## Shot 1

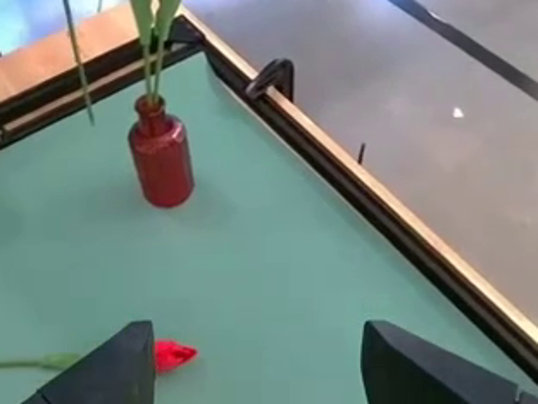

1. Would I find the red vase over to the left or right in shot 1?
left
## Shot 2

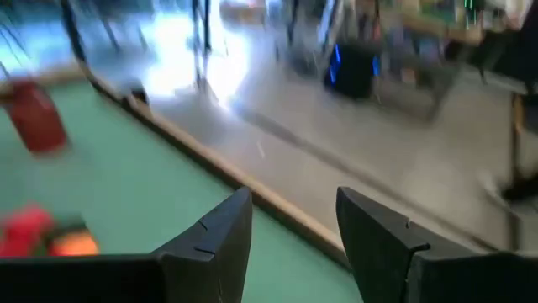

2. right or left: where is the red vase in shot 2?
left
